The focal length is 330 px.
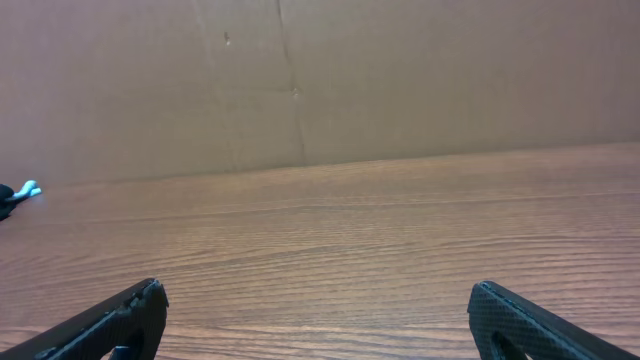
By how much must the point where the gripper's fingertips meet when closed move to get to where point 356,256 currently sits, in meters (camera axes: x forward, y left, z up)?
(0.294, -0.048, -0.058)

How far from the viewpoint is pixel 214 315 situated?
1.095ft

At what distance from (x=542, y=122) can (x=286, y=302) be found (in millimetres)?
571

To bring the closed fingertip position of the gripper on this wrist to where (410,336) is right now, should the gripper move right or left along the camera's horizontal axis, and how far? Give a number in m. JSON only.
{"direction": "right", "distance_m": 0.082}

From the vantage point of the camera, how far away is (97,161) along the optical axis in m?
0.698

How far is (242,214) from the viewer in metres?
0.515

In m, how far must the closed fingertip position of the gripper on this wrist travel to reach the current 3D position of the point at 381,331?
0.228

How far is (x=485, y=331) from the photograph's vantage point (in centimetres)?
8.6

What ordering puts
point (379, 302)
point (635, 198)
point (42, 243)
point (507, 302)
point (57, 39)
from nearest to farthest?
1. point (507, 302)
2. point (379, 302)
3. point (635, 198)
4. point (42, 243)
5. point (57, 39)

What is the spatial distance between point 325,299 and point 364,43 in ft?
1.407

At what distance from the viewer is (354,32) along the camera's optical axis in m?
0.551

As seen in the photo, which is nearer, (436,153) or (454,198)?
(454,198)

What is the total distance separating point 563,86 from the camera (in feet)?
1.859

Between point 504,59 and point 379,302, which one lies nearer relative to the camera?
point 379,302

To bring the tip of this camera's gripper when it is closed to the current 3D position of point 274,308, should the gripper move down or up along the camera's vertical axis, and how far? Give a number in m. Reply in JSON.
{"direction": "down", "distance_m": 0.098}

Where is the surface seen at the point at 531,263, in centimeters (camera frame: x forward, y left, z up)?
(33.8, -22.5, -8.9)

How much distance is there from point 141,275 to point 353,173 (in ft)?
1.212

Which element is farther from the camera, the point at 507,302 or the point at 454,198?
the point at 454,198

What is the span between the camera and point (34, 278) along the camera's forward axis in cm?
43.1

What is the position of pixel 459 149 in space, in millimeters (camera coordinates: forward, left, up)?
(632, -278, 57)

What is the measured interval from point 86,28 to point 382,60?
1.739 feet

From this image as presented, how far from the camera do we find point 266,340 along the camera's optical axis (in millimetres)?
298

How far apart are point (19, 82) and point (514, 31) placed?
3.003ft

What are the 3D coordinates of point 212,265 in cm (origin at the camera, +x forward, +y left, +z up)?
(40.9, 13.2, -11.0)

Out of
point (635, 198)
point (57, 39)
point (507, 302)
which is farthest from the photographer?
point (57, 39)

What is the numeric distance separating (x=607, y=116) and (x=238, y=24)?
26.81 inches

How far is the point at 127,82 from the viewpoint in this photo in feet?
2.014
